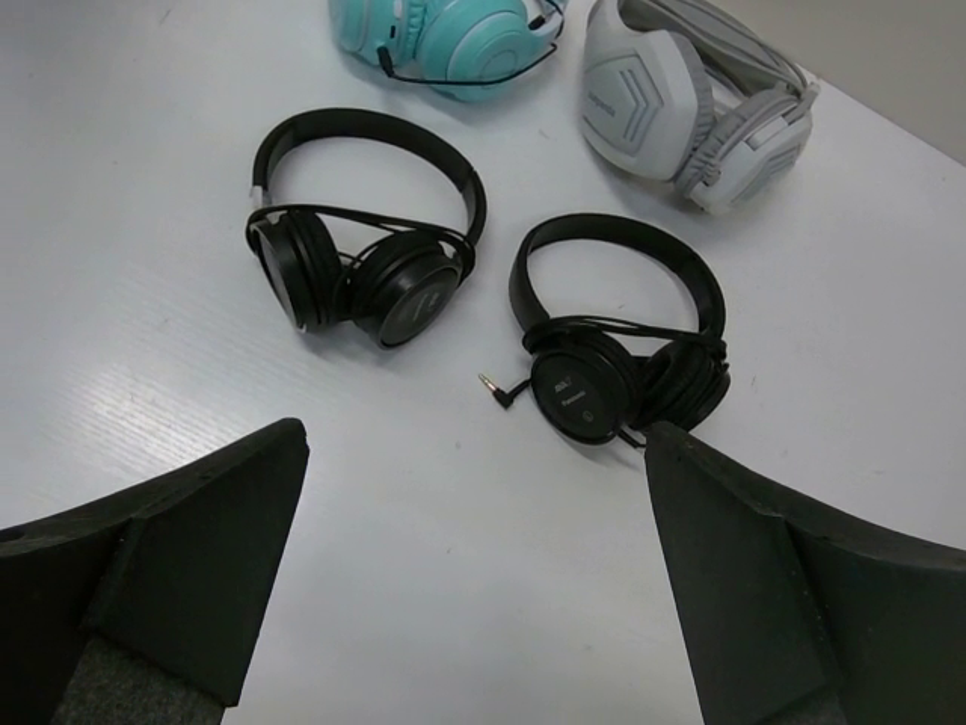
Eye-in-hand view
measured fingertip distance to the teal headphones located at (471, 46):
332 mm
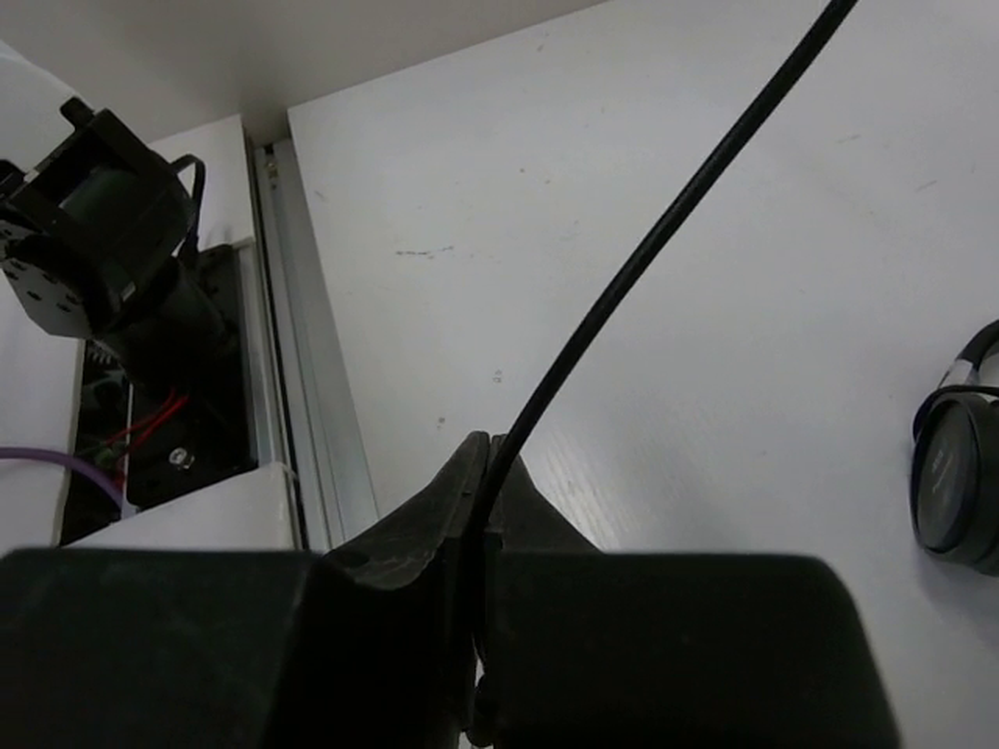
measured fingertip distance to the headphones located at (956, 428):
197 mm
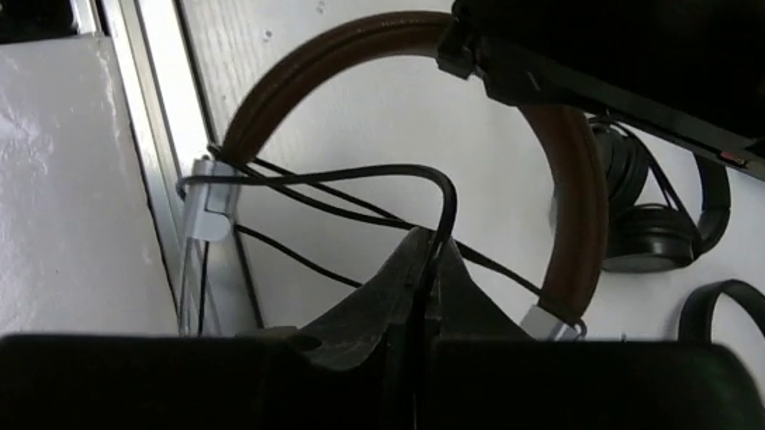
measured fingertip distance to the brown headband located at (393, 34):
81 mm
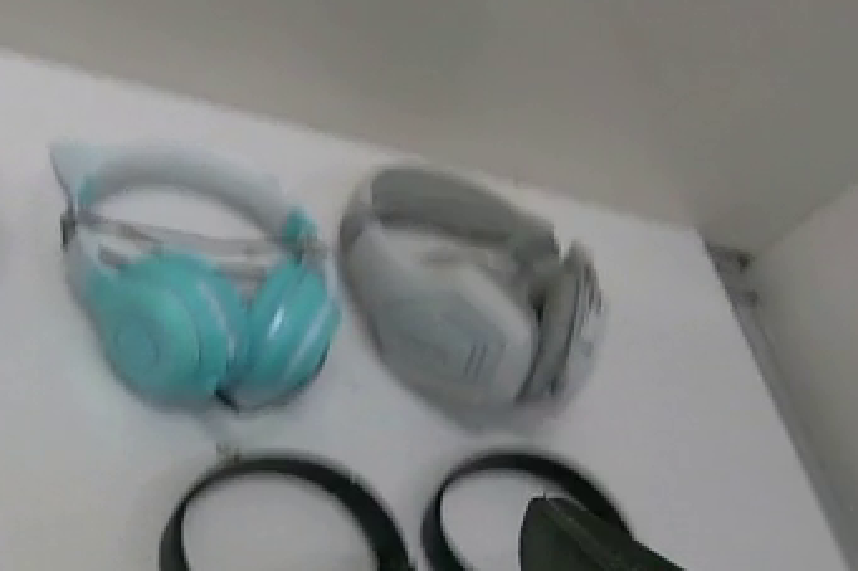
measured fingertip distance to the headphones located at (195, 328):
398 mm
